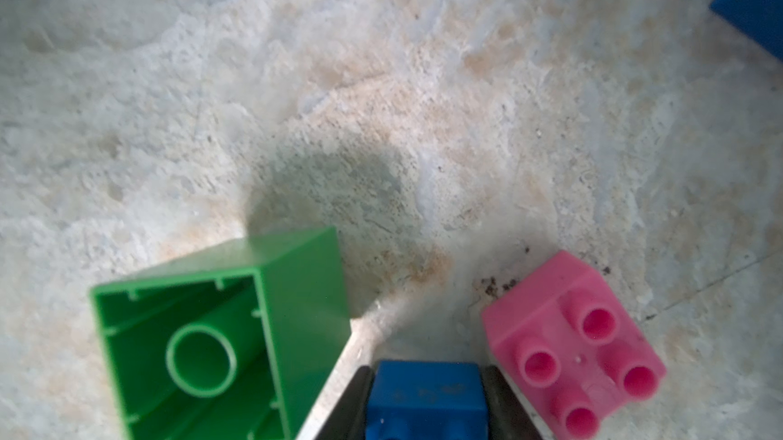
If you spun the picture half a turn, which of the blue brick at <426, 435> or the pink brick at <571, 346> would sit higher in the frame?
The blue brick
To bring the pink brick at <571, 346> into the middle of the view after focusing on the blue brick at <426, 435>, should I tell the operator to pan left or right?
Right
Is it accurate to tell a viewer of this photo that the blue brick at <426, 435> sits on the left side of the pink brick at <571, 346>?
Yes
